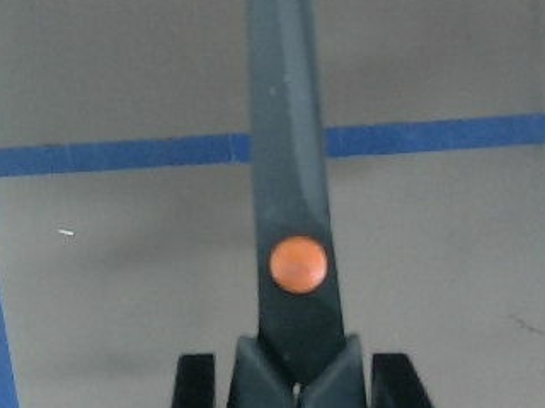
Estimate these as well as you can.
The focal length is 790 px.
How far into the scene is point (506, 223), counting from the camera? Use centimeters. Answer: 26.9 cm
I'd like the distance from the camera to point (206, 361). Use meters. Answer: 0.157 m
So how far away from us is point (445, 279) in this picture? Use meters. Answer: 0.276 m
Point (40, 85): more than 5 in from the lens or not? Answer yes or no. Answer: Yes
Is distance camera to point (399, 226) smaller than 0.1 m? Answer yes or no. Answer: No
